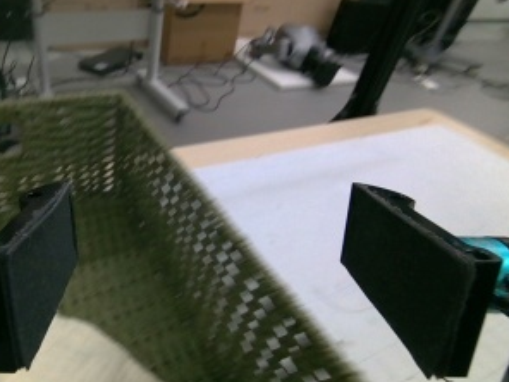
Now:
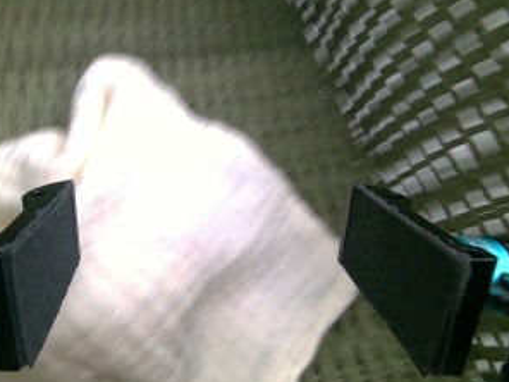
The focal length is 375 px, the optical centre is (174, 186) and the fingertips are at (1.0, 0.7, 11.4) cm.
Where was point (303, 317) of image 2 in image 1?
out of view
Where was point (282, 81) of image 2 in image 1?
[127, 275]
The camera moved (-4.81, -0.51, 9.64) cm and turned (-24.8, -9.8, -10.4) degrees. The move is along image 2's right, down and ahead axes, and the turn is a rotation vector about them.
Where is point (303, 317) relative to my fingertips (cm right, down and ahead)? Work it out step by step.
Same point in image 1: out of view, so can't triangulate
Estimated depth ≈ 16.2 cm
Right of the camera = (x − centre x) × depth / focal length = (303 − 174) × 16.2 / 375 = 5.6 cm
Down from the camera = (y − centre y) × depth / focal length = (317 − 186) × 16.2 / 375 = 5.7 cm
From the fingertips = (right, down, depth) − fingertips = (5.6, 5.7, 16.2) − (1.0, 0.7, 11.4) = (4.6, 5.0, 4.8) cm
Between the fingers? no
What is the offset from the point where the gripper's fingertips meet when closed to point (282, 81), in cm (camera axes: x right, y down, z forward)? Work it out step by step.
Same point in image 1: (127, 275)
Lens distortion: small
Without the rotation = (127, 275) rotated by (24.8, 9.8, 10.4) degrees = (192, 107)
Shift in x = 192 − 282 = -90 px
Pixels from centre = 192 − 174 = 18 px
Depth = (focal length × move right − pixels from centre × move ahead) / shift = (375 × (-4.81) − 18 × 9.64) / (-90) = (-1803.75 − 173.52) / (-90) = -1977.27 / (-90) = 22.0 cm
Right of the camera = (x − centre x) × depth / focal length = (282 − 174) × 22.0 / 375 = 6.3 cm
Down from the camera = (y − centre y) × depth / focal length = (81 − 186) × 22.0 / 375 = -6.2 cm
From the fingertips = (right, down, depth) − fingertips = (6.3, -6.2, 22.0) − (1.0, 0.7, 11.4) = (5.3, -6.9, 10.6) cm
Between the fingers? no
